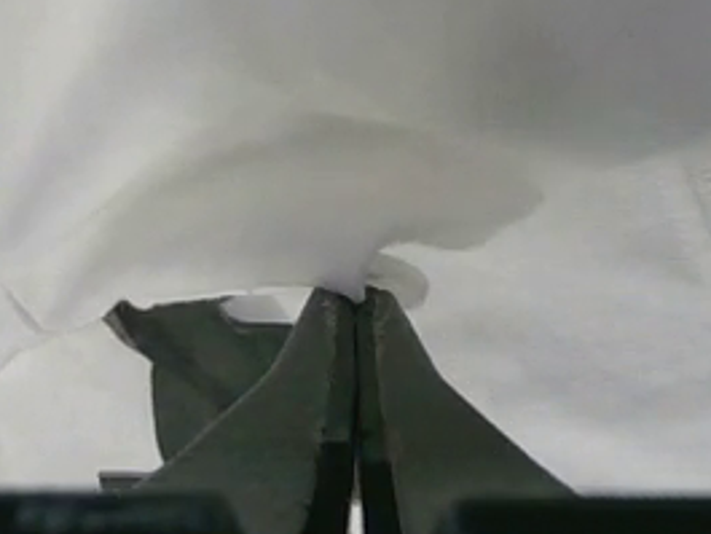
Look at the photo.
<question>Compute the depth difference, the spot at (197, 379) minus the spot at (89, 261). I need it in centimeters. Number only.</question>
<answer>3.0</answer>
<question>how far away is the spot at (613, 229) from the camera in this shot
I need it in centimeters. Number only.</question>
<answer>16.7</answer>
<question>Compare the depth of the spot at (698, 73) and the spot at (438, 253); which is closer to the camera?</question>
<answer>spot at (698, 73)</answer>
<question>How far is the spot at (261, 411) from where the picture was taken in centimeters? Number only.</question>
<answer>10.1</answer>
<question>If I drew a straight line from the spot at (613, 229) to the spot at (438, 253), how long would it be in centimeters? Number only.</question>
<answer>3.0</answer>
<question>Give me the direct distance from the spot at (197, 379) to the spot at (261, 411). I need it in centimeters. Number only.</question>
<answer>12.9</answer>
